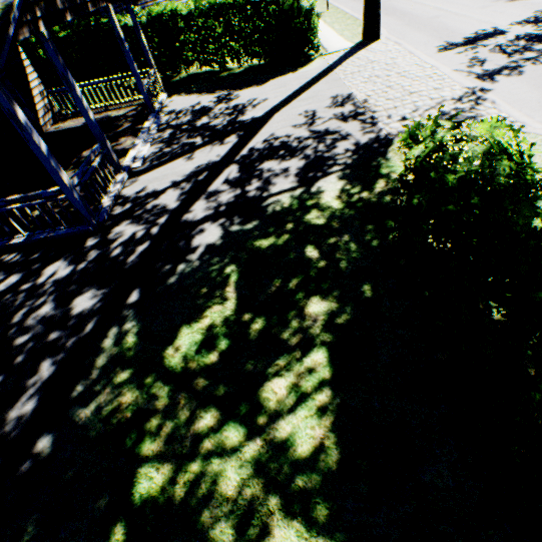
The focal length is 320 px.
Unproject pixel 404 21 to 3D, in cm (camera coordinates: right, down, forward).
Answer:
(753, -1406, 1768)

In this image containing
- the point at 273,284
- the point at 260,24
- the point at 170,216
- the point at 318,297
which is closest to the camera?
the point at 318,297

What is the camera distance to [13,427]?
471 centimetres

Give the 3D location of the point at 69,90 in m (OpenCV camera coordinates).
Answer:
(-4.90, -4.40, 8.02)

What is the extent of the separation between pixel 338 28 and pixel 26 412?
2281 centimetres

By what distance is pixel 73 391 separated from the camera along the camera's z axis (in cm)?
494

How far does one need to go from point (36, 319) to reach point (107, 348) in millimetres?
1917

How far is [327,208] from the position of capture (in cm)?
691

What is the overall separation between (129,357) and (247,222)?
3535 mm

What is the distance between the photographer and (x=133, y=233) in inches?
299

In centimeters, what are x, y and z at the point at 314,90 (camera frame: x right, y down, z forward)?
(168, -697, 1229)

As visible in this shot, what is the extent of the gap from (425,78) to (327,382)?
11624 mm

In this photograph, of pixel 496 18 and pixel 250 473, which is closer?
pixel 250 473

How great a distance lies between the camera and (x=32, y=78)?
1394cm

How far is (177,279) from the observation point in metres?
6.24

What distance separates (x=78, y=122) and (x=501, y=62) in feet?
55.1

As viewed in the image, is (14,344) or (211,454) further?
(14,344)

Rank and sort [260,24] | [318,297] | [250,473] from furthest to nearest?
[260,24] > [318,297] > [250,473]

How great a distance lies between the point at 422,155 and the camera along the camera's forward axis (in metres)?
3.61

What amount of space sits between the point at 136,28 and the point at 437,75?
467 inches

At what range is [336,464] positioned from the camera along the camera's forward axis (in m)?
3.59

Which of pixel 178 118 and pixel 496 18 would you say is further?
pixel 496 18

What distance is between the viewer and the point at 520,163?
11.3 feet
